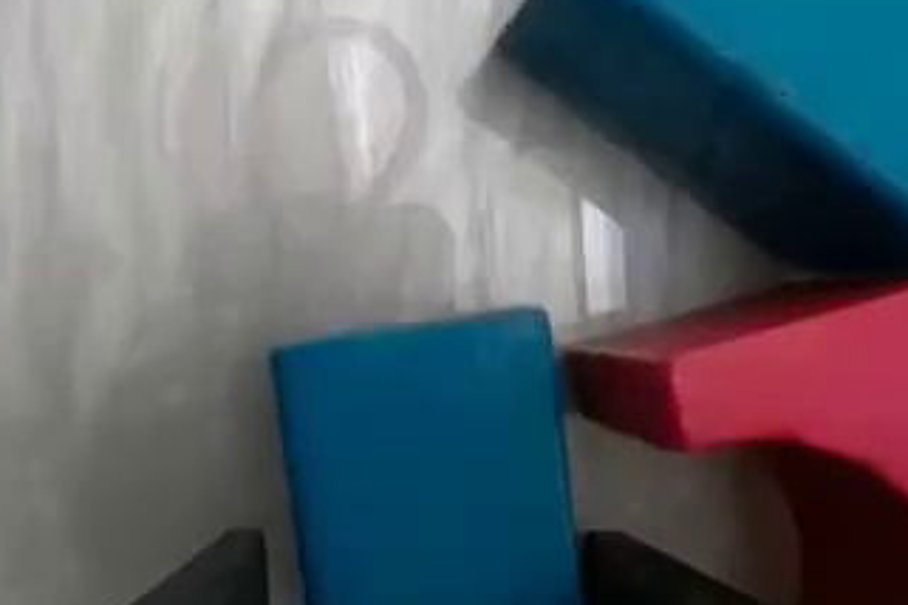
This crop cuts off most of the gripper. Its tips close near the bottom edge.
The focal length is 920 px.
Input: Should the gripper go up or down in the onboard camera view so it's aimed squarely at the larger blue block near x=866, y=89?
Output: up
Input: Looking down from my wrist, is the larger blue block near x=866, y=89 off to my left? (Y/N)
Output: N
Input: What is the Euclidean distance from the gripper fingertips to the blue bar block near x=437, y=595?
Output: approx. 17 millimeters
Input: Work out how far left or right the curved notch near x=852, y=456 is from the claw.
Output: right 36 millimeters
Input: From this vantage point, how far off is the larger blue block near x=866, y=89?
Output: approx. 78 millimeters
